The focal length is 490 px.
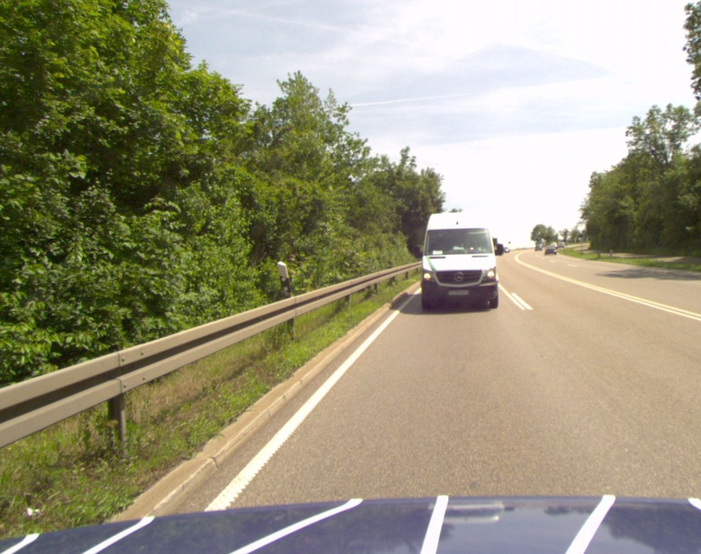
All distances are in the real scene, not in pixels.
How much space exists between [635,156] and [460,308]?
1844 inches

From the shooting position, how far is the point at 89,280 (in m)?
6.79

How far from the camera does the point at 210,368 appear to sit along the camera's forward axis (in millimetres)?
5298

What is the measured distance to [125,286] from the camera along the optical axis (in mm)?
7127

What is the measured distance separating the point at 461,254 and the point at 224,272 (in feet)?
19.3

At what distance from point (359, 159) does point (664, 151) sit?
3941 centimetres

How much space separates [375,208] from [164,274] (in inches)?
739

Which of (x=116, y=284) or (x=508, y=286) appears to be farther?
(x=508, y=286)

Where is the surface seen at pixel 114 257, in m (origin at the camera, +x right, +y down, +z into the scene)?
(-3.10, -0.28, 7.50)

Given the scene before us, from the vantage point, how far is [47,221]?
23.1 ft

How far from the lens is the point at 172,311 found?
809 cm

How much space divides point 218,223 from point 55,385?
5.97 meters

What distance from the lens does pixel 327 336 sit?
943cm

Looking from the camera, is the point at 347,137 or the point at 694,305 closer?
the point at 694,305

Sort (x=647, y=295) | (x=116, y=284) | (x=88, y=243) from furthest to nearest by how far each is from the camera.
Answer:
(x=647, y=295) > (x=88, y=243) > (x=116, y=284)

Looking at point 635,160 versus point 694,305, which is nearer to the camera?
point 694,305

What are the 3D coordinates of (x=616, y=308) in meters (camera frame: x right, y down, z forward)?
(6.81, 0.83, 11.51)

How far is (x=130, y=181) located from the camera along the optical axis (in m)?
9.24

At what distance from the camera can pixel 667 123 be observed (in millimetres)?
45336

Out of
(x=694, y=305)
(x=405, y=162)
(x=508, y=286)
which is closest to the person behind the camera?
(x=694, y=305)

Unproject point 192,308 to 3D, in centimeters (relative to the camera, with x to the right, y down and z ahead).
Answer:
(-232, 46, 833)

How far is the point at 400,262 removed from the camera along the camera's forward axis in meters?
31.5

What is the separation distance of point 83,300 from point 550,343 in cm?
683
